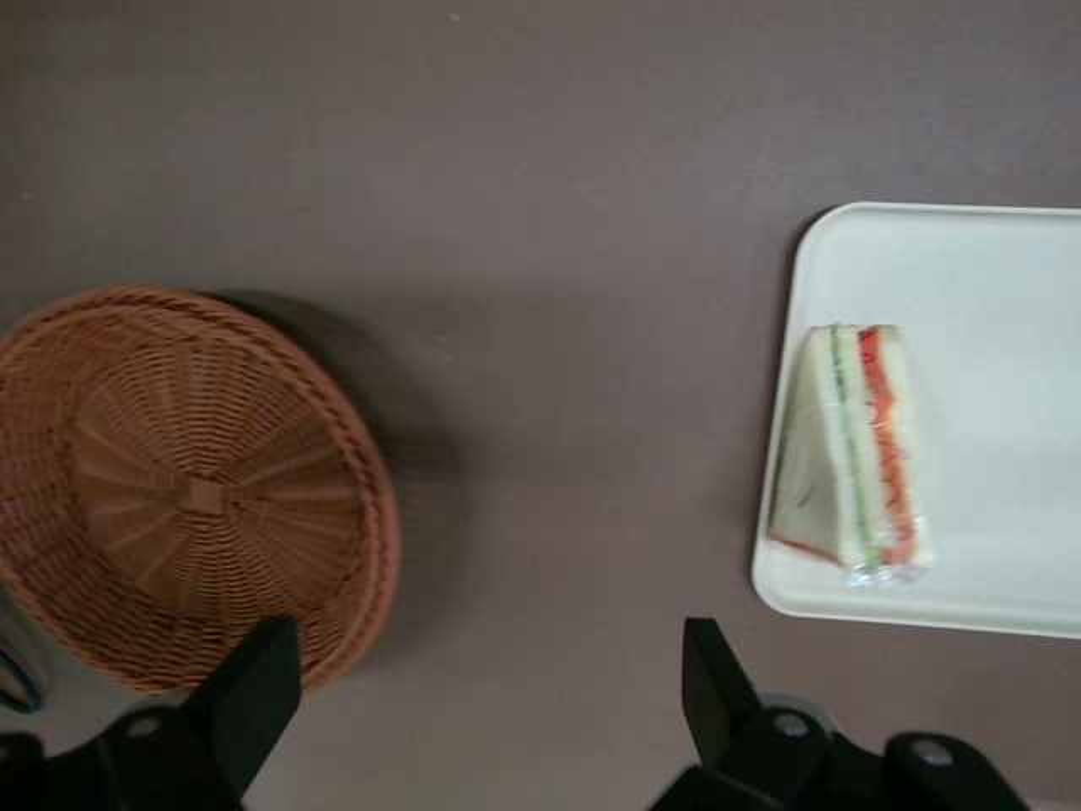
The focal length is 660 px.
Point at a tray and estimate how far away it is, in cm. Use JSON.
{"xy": [997, 321], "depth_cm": 38.2}
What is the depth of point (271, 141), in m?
0.396
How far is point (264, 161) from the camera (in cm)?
39.9
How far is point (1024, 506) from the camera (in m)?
0.412
